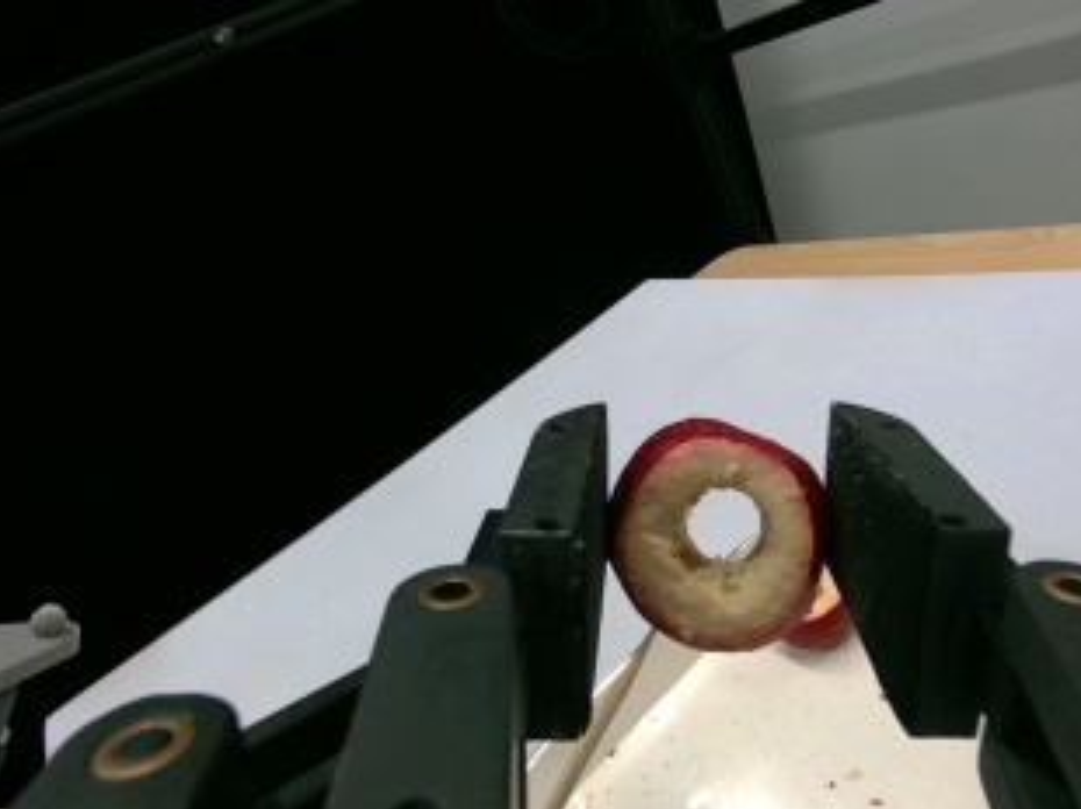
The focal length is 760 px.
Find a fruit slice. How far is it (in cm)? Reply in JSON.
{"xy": [723, 601], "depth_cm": 8.1}
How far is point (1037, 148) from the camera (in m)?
1.34
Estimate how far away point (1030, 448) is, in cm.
28.6
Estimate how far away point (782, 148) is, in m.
1.60
